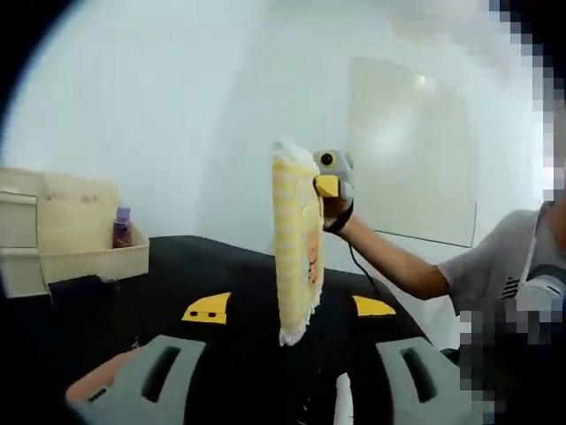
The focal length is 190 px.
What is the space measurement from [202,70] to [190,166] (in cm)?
36.7

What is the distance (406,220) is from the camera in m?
0.528

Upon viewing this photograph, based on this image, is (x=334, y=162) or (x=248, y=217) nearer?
(x=334, y=162)

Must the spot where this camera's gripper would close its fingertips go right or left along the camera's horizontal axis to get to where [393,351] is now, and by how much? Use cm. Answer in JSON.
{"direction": "right", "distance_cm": 4.3}

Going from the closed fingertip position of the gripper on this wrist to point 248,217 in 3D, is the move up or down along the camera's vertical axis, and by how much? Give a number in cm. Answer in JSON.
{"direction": "up", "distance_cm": 3.6}

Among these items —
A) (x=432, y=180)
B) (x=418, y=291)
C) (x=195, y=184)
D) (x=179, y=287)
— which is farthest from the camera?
(x=195, y=184)

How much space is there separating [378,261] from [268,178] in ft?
1.414

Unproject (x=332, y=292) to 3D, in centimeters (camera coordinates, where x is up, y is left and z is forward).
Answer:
(-16.9, -9.7, 36.6)

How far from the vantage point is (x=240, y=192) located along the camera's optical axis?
641 mm

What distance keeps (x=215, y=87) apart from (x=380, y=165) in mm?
680

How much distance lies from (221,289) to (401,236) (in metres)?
0.548

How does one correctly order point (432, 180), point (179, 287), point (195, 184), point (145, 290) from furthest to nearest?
point (195, 184)
point (432, 180)
point (179, 287)
point (145, 290)

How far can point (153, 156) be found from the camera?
423 millimetres

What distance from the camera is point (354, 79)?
0.560m

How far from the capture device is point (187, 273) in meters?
0.319

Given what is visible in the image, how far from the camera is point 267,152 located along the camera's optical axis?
62.4 cm

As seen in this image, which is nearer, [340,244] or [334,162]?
[334,162]

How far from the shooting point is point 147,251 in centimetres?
25.3

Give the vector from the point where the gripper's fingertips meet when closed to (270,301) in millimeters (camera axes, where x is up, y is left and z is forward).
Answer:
(-97, 24, 164)

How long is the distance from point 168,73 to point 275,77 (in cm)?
43.0

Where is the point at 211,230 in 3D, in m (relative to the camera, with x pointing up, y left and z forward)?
(-0.066, 0.280, 0.665)

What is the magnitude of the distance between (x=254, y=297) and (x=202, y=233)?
0.473m

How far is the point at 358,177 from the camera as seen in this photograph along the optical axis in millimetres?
565

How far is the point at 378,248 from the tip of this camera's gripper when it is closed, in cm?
28.6

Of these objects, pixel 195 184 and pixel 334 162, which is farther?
pixel 195 184

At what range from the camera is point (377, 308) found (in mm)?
83

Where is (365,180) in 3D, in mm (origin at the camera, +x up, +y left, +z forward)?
(106, -255, 560)
